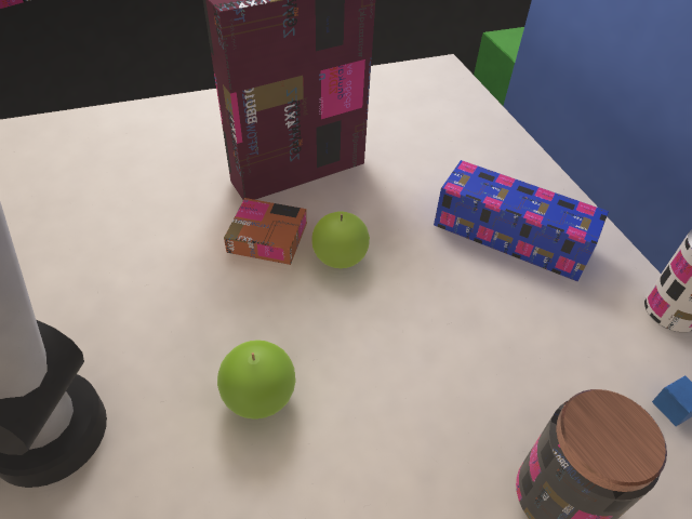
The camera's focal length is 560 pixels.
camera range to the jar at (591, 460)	0.427 metres
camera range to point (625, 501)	0.430 metres
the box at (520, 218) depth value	0.708 metres
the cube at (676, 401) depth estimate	0.581 metres
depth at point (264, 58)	0.672 metres
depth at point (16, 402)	0.457 metres
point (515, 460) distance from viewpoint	0.564 metres
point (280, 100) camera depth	0.722 metres
